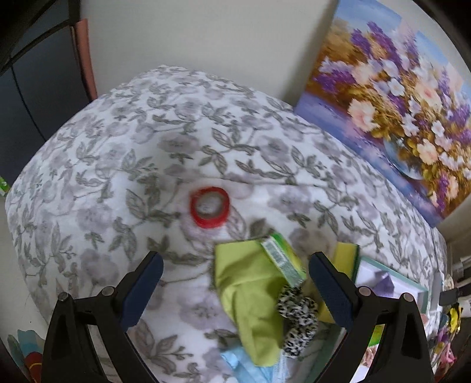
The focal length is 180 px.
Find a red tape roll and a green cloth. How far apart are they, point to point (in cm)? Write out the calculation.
Red tape roll: at (200, 200), depth ≈ 24.5 cm
Green cloth: at (249, 281), depth ≈ 19.6 cm
Offset in the image plane ≈ 11.4 cm
Depth offset = 24.5 − 19.6 = 4.9 cm
Total distance = √(offset in the image plane² + depth offset²) = √(11.4² + 4.9²) = 12.4 cm
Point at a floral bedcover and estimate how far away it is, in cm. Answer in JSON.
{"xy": [102, 196], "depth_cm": 23.1}
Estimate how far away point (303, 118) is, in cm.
39.6
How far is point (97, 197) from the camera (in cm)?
22.9
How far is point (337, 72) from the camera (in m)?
0.274
